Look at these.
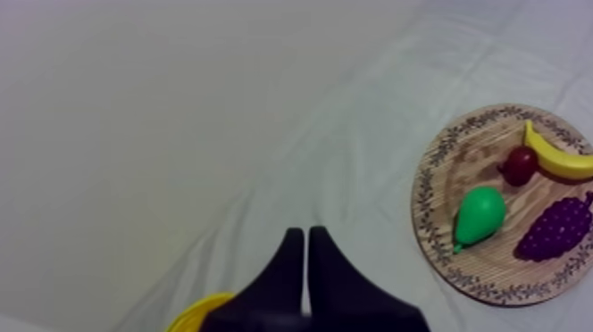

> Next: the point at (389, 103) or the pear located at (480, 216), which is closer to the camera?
The pear located at (480, 216)
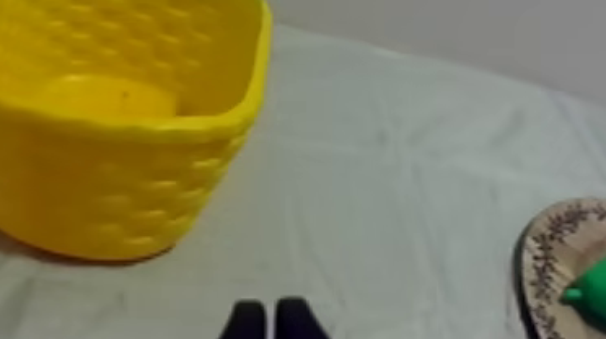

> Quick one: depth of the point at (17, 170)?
30.3 centimetres
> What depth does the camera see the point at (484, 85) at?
73.0 centimetres
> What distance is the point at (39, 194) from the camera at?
31.4 centimetres
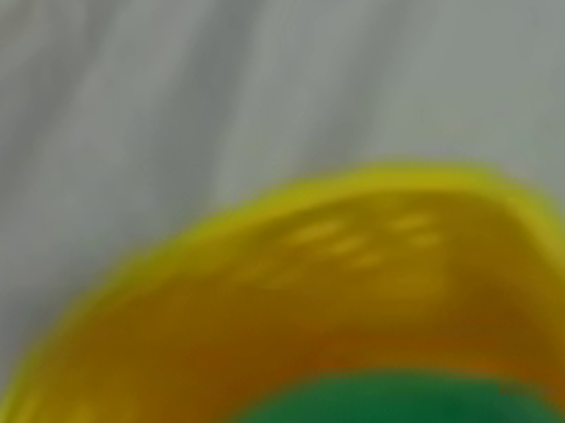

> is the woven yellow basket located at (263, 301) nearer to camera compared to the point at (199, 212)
Yes
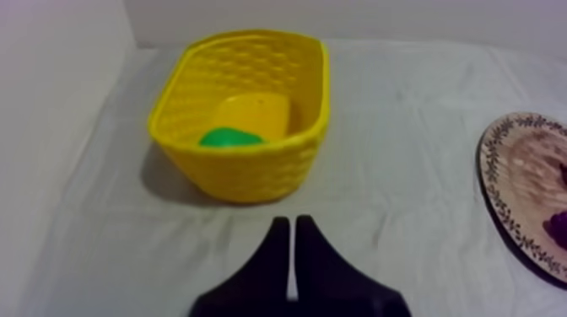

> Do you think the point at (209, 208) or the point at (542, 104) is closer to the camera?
The point at (209, 208)
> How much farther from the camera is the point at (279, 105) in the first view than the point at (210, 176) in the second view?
28.5 centimetres
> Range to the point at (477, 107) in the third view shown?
38.3 centimetres
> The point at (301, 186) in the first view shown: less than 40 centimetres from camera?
No
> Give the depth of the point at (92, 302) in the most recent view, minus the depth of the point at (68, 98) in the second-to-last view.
-14.9 centimetres
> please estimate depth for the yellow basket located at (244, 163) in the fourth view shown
30.8 centimetres
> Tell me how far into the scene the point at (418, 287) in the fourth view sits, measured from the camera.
30.7 centimetres
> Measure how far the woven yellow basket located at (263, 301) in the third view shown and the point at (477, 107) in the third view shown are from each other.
13.0 centimetres
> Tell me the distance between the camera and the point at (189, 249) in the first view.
65.4 centimetres
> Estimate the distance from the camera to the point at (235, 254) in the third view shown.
29.0 centimetres
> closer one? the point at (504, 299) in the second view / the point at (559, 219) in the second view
The point at (504, 299) in the second view
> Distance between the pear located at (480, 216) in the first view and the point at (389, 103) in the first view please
29.8 centimetres
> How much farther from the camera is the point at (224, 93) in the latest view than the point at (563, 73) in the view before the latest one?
13.0 centimetres
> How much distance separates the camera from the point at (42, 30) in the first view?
34.0 centimetres
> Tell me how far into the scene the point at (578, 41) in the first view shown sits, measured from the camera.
50.6 centimetres
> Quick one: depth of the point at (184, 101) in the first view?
51.8 centimetres
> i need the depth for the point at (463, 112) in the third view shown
38.4 centimetres
